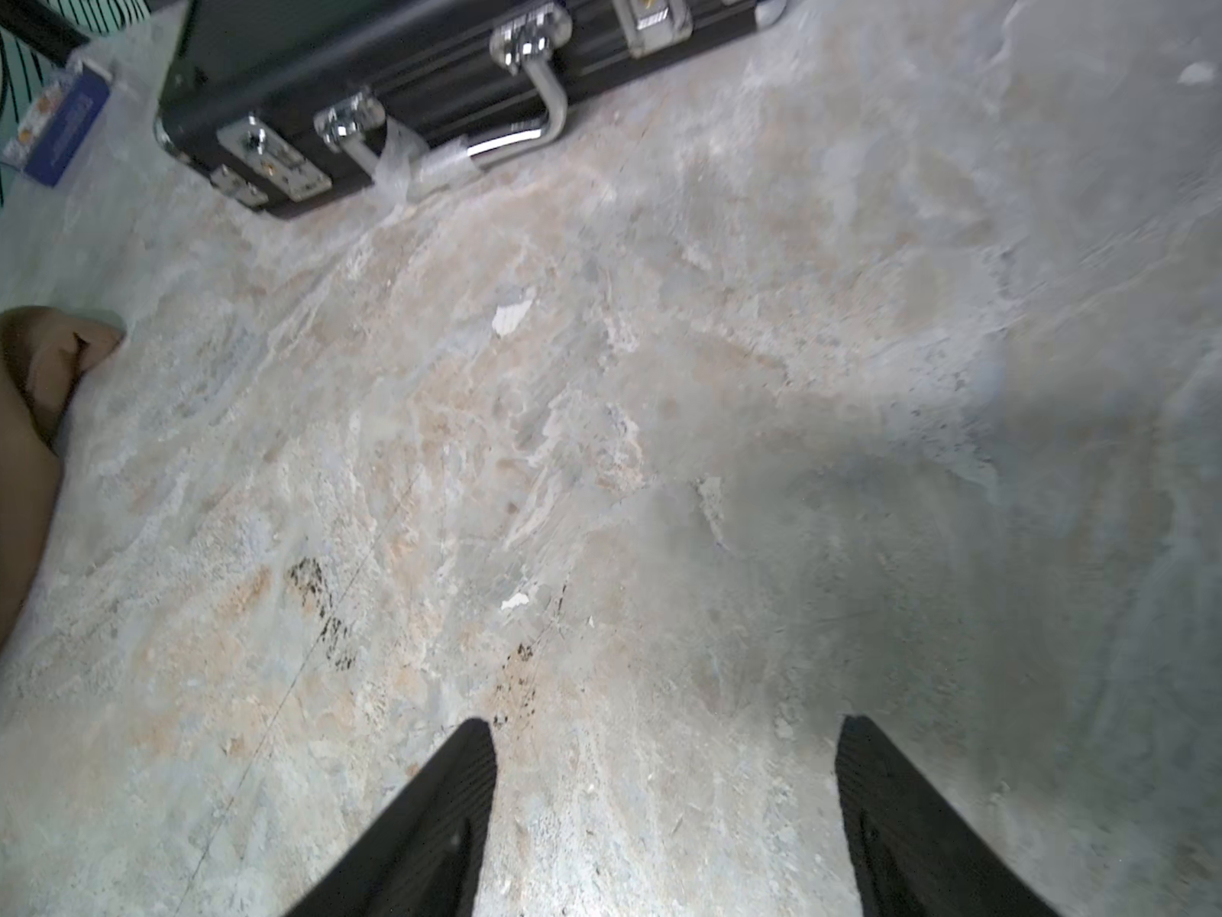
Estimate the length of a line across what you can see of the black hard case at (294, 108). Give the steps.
Actual span ≈ 18.2 cm
Edge pixels: (160, 108), (543, 108)
Span in pixels = 543 - 160 = 383 px
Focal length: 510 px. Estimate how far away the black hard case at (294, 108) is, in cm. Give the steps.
Depth = focal length * actual span / span in pixels = 510 * 18.2 / 383 = 24.2 cm
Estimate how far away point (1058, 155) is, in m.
0.165
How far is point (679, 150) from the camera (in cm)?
21.3
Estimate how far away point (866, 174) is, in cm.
18.4
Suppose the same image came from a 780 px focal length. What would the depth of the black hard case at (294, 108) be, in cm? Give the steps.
Depth = focal length * actual span / span in pixels = 780 * 18.2 / 383 = 37.1 cm
